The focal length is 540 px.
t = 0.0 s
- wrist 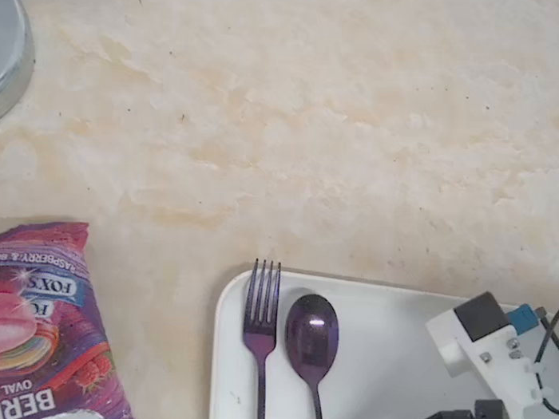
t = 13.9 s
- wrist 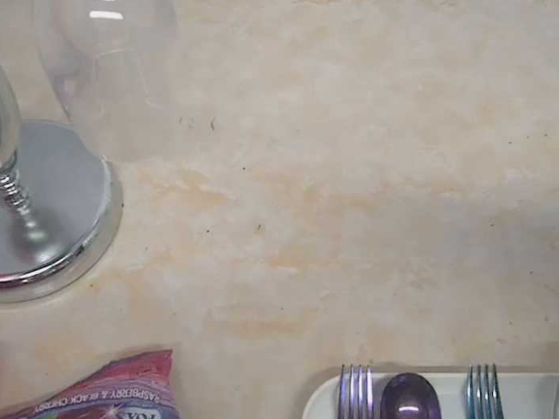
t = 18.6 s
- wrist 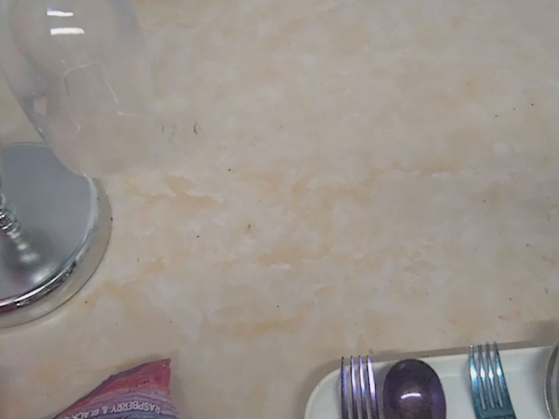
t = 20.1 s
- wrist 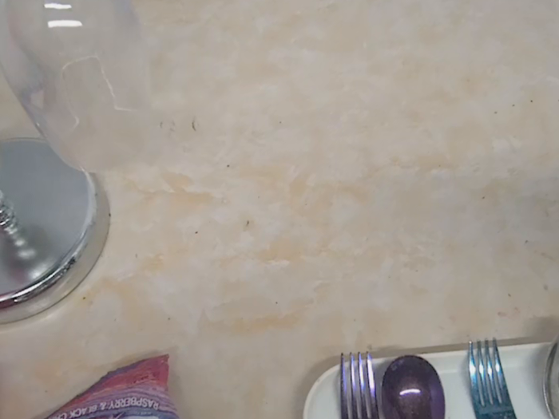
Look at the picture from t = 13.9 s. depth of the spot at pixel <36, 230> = 0.379 meters
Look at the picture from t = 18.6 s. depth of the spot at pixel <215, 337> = 0.359 meters
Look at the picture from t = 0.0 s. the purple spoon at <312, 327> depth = 0.347 meters
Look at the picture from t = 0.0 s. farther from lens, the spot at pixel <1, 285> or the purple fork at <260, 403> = the purple fork at <260, 403>
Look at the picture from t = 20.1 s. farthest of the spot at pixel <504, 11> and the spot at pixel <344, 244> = the spot at pixel <504, 11>
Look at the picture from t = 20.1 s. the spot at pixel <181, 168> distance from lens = 0.436 meters
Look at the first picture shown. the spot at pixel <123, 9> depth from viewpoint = 0.435 meters
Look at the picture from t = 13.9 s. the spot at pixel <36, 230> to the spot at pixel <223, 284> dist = 0.140 meters
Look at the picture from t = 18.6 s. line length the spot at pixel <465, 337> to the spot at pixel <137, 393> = 0.215 meters
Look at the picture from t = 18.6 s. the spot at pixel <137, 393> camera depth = 0.308 meters
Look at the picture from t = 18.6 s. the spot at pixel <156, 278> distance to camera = 0.384 meters
